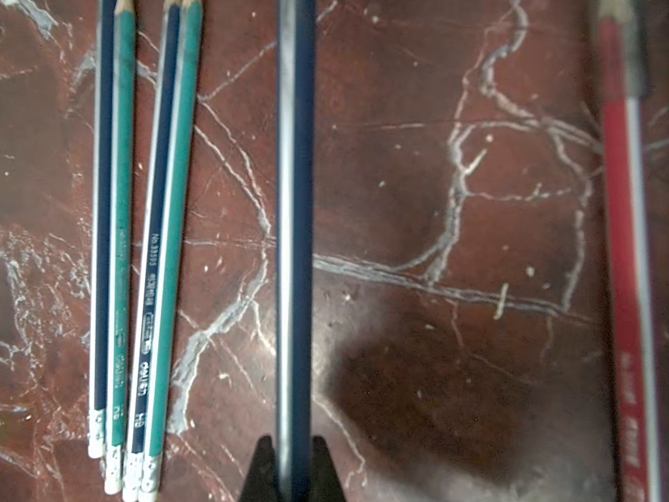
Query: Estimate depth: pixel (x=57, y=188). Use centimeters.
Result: 14.4 centimeters
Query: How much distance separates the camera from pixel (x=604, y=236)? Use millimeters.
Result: 100 millimeters
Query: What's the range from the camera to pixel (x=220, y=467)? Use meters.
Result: 0.133 meters
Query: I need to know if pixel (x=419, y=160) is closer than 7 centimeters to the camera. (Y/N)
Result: N
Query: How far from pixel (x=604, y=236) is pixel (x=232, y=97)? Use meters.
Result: 0.112 meters
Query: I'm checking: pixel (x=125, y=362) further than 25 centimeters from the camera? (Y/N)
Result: N
